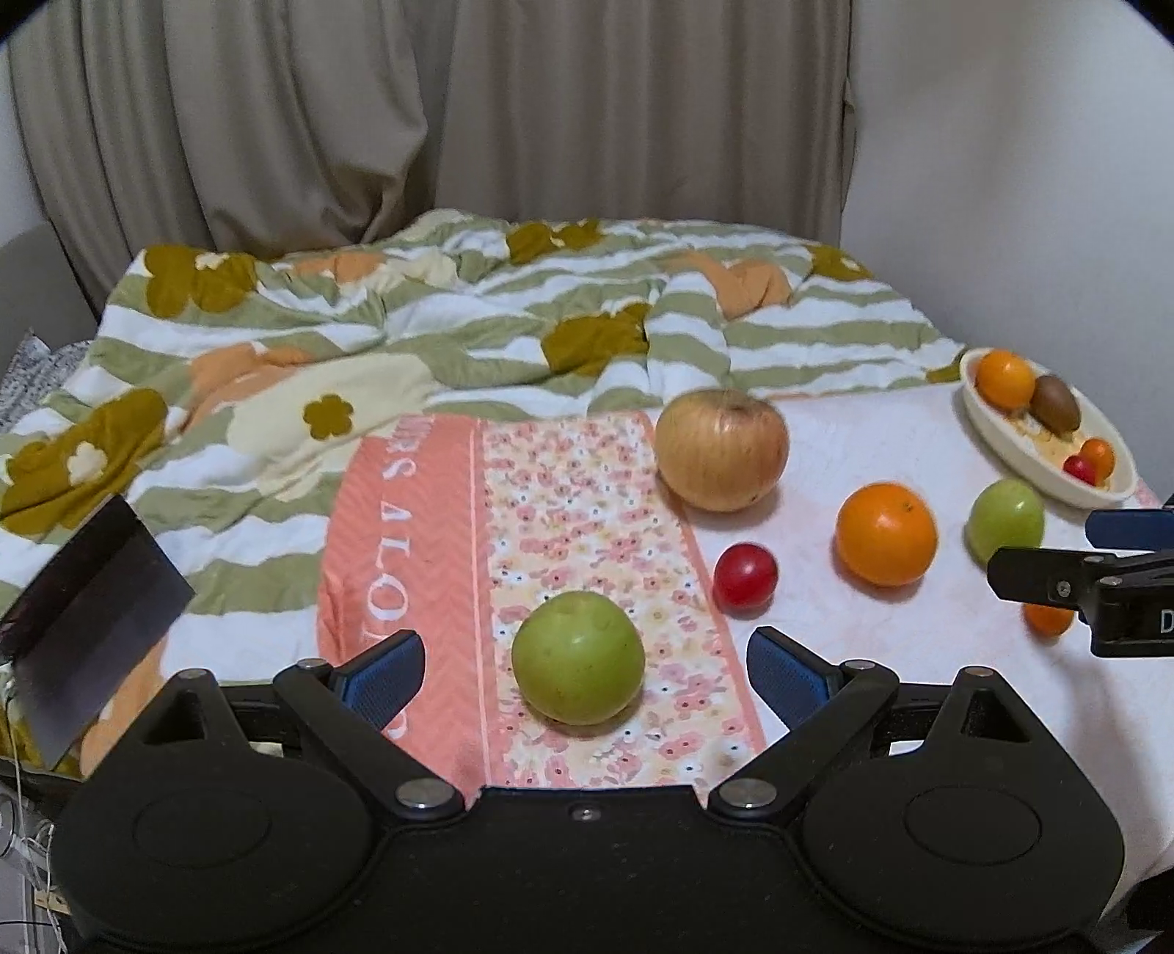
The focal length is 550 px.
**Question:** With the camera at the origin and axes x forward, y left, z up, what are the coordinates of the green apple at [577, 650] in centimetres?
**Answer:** (19.5, 0.4, -5.0)

